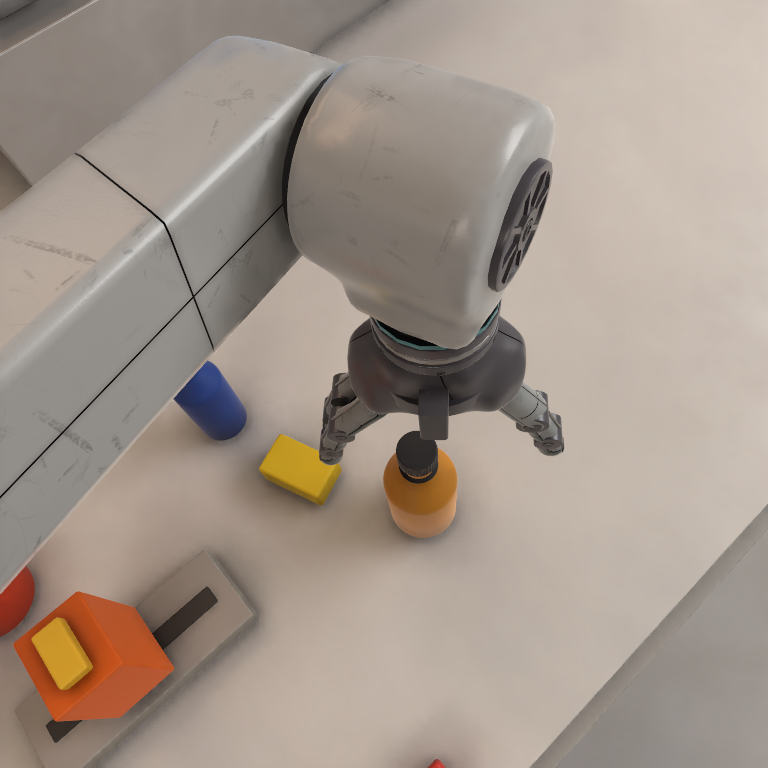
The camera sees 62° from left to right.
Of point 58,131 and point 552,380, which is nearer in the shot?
point 552,380

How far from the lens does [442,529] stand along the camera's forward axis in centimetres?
52.8

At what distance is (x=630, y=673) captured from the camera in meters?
0.526

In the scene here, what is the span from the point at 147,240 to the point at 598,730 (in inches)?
51.95

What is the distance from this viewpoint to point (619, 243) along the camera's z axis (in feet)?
2.143

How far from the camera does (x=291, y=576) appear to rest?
0.534m

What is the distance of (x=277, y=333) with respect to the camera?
25.23 inches

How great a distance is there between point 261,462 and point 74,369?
42.0 centimetres

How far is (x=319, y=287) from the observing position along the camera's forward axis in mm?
661

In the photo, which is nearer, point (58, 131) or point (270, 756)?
point (270, 756)

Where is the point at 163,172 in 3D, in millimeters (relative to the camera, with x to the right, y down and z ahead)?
(-65, -63, 189)

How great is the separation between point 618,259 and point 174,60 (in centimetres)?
52.5

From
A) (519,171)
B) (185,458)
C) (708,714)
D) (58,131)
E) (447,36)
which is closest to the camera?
(519,171)

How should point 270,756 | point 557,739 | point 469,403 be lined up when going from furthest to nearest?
point 557,739, point 270,756, point 469,403

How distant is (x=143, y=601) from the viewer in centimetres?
51.4

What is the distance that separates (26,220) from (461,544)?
431 millimetres

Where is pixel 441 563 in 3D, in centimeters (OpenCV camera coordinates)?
(4.8, 14.8, 52.8)

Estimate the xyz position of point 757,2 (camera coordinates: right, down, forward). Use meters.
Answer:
(0.464, -0.474, 0.794)

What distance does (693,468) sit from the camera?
0.545 metres

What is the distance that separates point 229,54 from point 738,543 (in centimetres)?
56.1

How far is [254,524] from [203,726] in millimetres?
157

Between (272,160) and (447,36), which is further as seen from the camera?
(447,36)

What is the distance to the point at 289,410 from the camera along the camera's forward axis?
23.70 inches
